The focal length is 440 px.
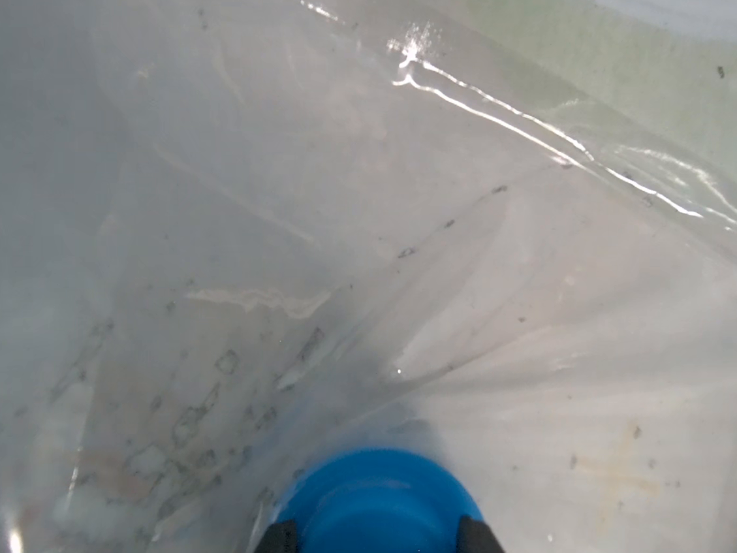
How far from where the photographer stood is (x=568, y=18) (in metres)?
0.119

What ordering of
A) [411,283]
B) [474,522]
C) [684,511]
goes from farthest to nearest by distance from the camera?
[684,511], [411,283], [474,522]

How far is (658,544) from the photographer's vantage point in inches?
5.08

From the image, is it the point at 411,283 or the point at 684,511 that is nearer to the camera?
the point at 411,283

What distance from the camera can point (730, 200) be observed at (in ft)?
0.441

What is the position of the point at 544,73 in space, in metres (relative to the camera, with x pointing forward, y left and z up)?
(0.117, -0.048, 0.051)

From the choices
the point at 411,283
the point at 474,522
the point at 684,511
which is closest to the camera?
the point at 474,522

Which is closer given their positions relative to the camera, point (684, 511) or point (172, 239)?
point (172, 239)

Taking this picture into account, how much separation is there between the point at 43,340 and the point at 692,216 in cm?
17.1

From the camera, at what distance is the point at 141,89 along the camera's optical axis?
0.093 meters

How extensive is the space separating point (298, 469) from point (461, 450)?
41mm

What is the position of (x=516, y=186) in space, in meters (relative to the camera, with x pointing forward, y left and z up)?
(0.115, -0.039, 0.022)

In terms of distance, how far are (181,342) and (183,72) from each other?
0.054 m

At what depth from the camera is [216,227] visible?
9.7cm

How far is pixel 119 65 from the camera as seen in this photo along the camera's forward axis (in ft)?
0.303

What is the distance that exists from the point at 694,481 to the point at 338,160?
139 mm

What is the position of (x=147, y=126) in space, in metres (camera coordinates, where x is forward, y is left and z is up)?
(0.094, 0.047, 0.030)

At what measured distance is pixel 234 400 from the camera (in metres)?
0.099

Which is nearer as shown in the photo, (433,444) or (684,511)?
(433,444)

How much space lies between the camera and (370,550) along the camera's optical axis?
0.258ft

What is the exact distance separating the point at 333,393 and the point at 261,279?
0.098ft

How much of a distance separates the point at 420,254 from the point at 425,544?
58mm

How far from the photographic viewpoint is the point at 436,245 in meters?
0.110
